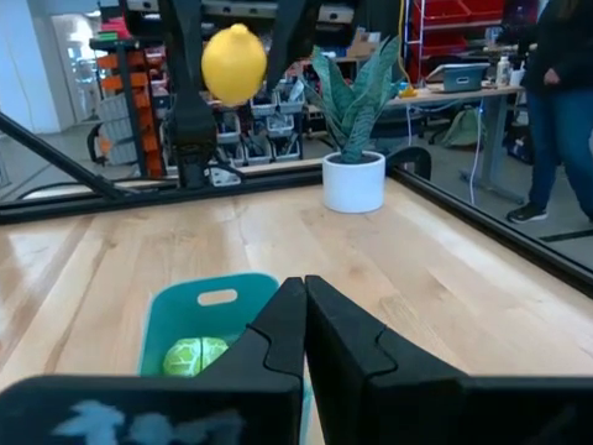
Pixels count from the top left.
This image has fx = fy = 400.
If a level laser beam moves downward across the image from its top, which of the yellow lemon seen at (234,55) or the green fruit seen at (193,352) does it cross first? Answer: the yellow lemon
Does dragging the green fruit seen at (193,352) rightward take it away from the middle of the image? Answer: no
